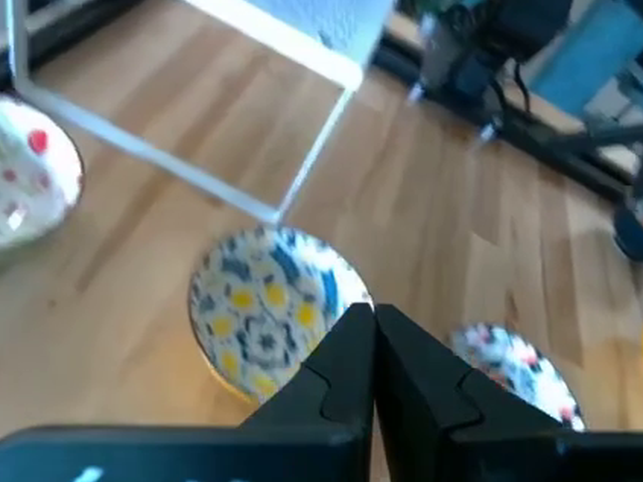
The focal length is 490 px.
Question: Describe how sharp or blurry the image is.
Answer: Noticeably blurry

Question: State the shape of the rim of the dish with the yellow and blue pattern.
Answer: Round

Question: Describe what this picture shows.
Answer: A wrist or hand-held camera looks down past a dark gripper at patterned bowls on a wooden surface, with a metal wire frame and dark equipment behind them.

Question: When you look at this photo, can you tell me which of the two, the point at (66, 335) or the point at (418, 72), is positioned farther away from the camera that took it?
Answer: the point at (418, 72)

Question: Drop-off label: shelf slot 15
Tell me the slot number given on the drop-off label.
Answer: Slot 15

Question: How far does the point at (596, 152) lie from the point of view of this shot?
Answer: 69.0 cm

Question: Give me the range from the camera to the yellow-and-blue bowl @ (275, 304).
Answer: 34.4 cm

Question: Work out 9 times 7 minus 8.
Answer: 55

